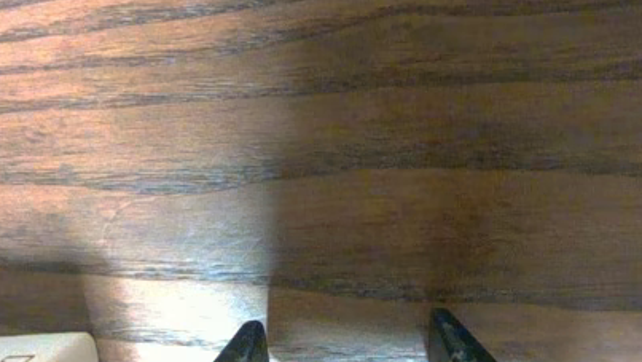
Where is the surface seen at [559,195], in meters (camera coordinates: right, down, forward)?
(0.042, 0.002, 0.089)

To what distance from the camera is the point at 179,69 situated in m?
0.098

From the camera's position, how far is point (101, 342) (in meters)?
0.110

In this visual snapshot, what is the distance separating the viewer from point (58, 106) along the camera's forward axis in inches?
4.05

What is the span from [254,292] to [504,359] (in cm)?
4.9

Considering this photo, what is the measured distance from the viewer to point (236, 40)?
0.095m

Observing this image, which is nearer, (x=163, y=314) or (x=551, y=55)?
(x=551, y=55)

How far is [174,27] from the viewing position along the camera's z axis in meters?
0.096

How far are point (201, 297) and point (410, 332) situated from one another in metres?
0.042

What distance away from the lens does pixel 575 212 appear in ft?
0.293

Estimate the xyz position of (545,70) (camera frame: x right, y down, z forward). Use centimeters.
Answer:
(3.8, -1.9, 8.6)

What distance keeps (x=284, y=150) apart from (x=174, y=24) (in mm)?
31

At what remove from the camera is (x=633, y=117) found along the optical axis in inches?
3.36

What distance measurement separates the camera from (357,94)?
9.3 centimetres

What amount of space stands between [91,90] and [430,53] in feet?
0.213

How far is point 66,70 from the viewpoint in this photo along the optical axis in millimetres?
101

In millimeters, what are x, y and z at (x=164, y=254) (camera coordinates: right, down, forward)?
(-31, 15, 104)

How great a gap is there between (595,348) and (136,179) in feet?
0.301

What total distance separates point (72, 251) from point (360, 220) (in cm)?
6.0

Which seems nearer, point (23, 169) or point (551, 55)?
point (551, 55)
